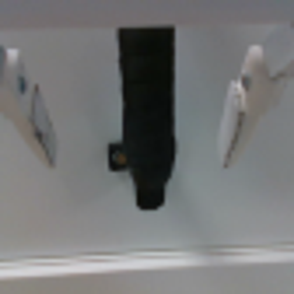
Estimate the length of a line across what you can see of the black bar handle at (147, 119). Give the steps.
Actual span ≈ 2.6 cm
Edges: (124, 119), (173, 119)
Span in the image = 173 - 124 = 49 px
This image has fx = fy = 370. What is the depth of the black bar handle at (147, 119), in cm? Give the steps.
Depth = focal length · actual span / span in the image = 370 · 2.6 / 49 = 19.6 cm
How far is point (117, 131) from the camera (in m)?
0.27
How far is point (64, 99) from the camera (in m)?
0.26
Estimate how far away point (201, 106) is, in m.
0.27
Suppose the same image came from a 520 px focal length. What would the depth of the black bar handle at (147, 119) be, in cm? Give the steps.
Depth = focal length · actual span / span in the image = 520 · 2.6 / 49 = 27.6 cm
